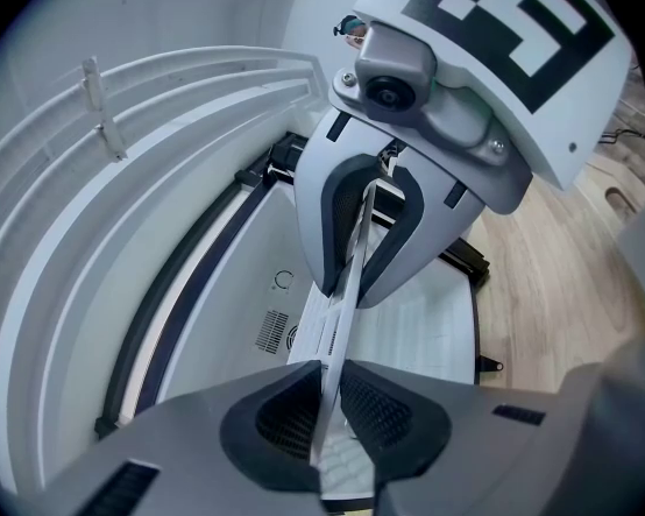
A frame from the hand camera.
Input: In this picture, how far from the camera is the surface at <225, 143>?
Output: 92 cm
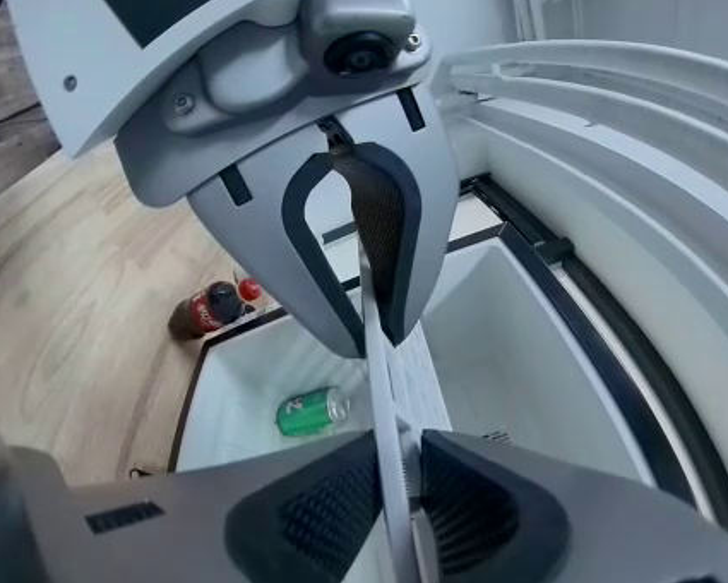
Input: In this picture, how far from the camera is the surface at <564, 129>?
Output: 96 cm
